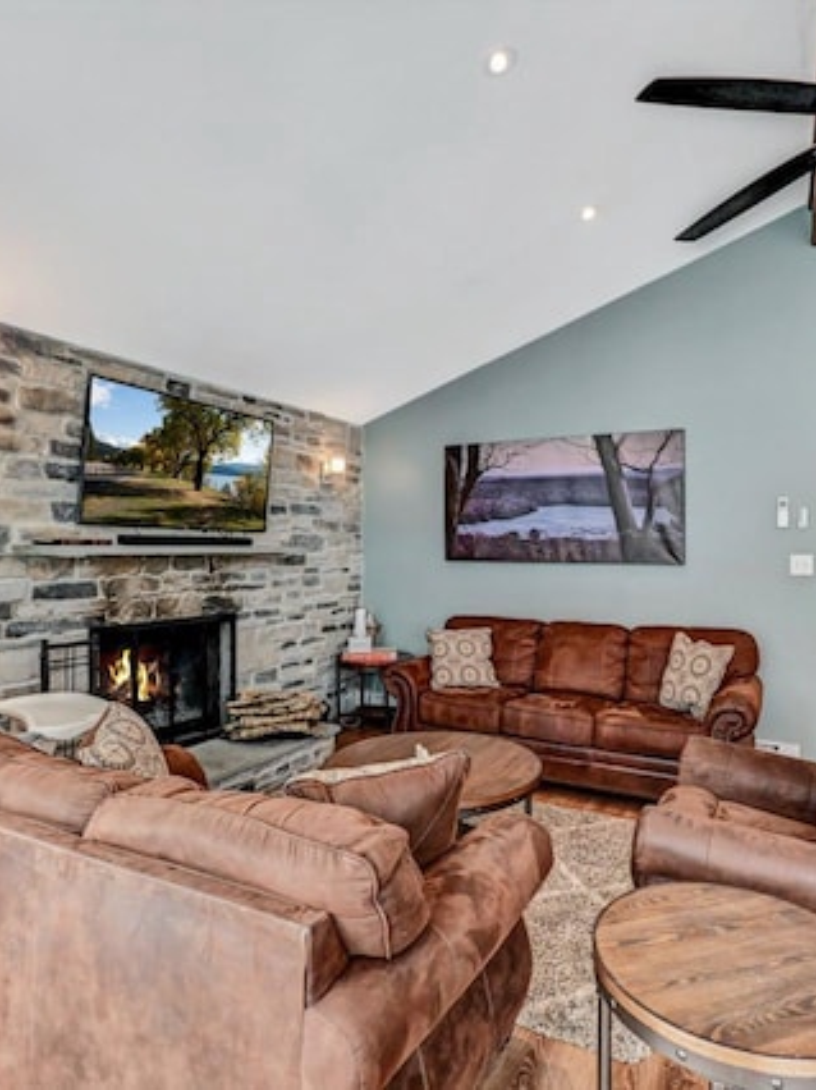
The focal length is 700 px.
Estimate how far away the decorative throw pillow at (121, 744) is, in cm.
210.5
